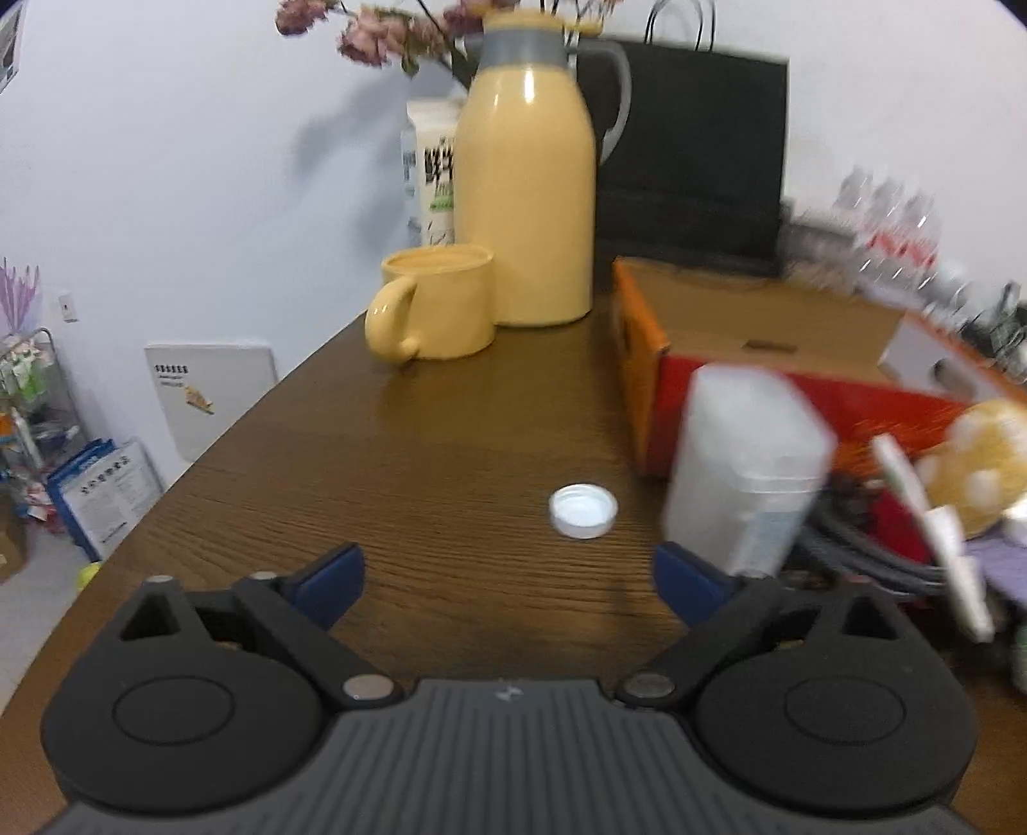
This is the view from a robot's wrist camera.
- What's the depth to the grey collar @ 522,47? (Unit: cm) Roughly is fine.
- 33 centimeters.
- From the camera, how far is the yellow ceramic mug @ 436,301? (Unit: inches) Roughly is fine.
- 14 inches.
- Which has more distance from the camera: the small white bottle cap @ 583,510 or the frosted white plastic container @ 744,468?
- The small white bottle cap.
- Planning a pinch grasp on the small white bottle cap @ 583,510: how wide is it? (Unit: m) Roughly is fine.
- 0.03 meters.
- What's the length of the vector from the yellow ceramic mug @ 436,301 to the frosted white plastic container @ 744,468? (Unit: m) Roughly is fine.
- 0.28 meters.
